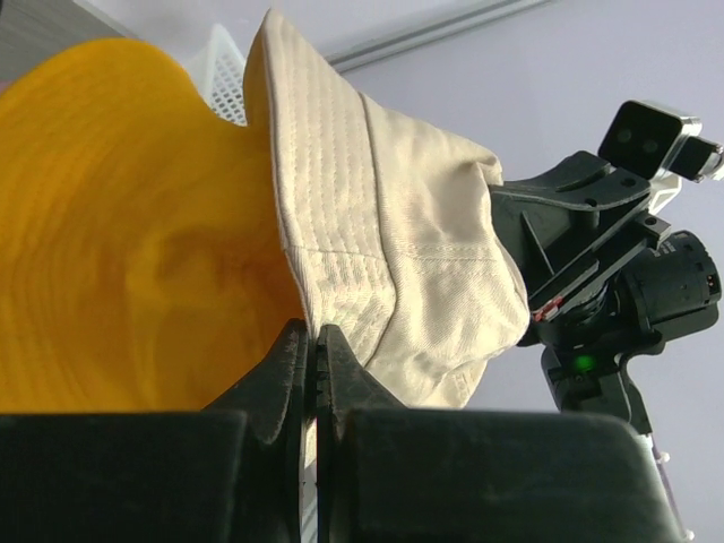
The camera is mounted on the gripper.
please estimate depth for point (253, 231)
Roughly 16.8 cm
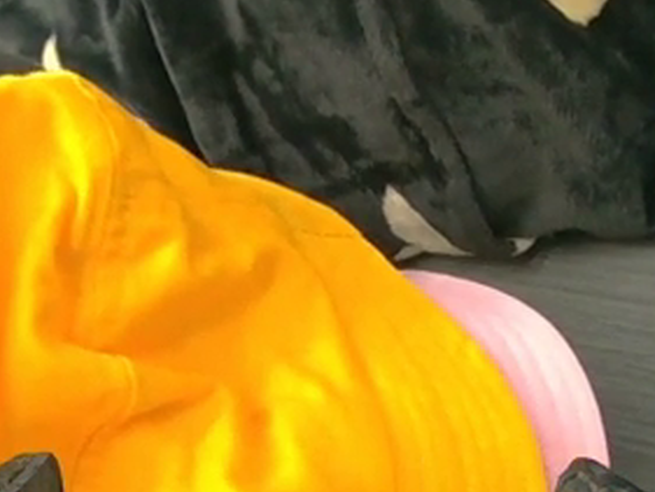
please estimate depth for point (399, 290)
Roughly 29.8 cm
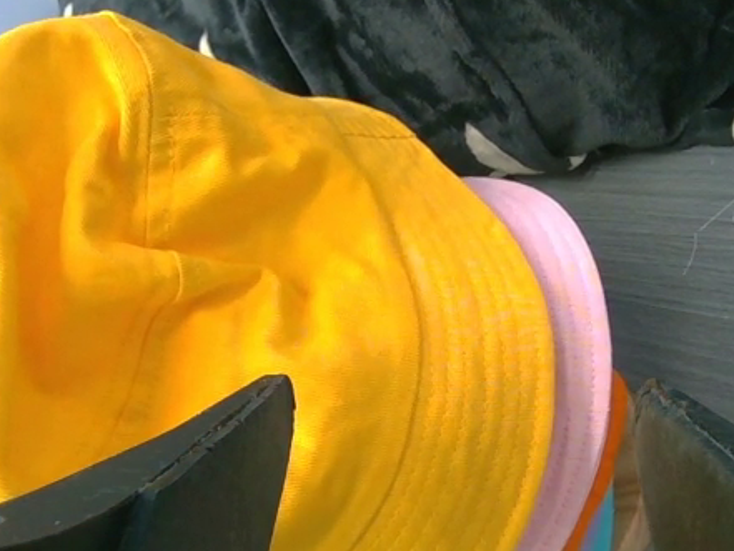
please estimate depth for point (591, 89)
Roughly 42.6 cm
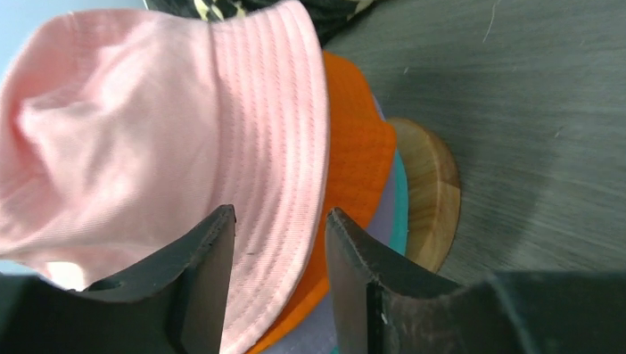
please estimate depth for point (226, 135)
Roughly 17.4 cm
